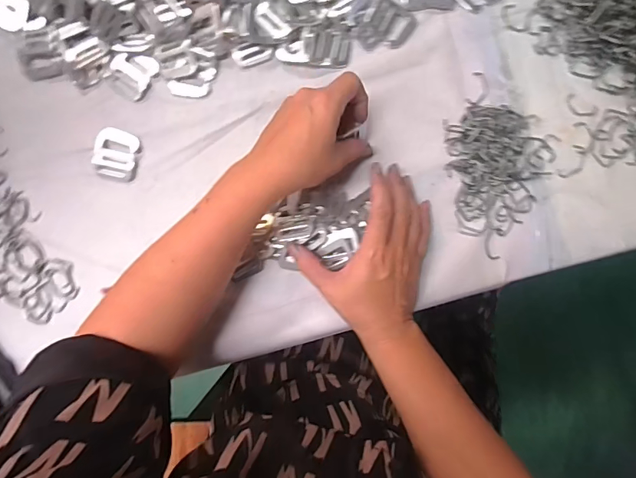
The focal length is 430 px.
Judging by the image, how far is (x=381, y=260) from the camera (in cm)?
36.5

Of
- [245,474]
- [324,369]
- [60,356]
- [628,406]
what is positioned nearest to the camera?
[245,474]

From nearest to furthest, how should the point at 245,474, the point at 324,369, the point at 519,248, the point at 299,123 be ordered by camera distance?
the point at 245,474
the point at 299,123
the point at 519,248
the point at 324,369

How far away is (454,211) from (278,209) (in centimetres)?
17.2

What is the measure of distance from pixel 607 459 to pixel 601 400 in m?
0.165

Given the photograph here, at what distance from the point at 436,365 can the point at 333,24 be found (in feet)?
1.110

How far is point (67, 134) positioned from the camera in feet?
1.468

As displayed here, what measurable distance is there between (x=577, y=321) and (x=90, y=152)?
1235 millimetres

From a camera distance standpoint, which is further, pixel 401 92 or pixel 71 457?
pixel 401 92

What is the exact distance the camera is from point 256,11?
43.0 cm

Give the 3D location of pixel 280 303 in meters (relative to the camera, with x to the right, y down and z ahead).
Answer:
(-0.035, 0.063, 0.419)

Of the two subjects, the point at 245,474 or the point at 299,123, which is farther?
the point at 299,123

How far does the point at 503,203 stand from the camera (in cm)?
41.8

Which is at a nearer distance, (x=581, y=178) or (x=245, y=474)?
(x=245, y=474)

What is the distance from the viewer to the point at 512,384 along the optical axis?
1.145m

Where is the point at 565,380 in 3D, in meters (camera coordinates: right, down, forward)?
(0.706, 0.406, 1.177)

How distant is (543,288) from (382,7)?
3.138 feet

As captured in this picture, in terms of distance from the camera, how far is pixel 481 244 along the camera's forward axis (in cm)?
41.7

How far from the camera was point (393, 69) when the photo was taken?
43.8 centimetres

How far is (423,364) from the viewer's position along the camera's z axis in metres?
0.364

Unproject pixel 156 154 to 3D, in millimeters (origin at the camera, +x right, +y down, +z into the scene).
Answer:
(-156, -82, 441)

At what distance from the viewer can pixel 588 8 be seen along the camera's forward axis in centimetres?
41.3

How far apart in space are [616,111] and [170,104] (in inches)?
17.52
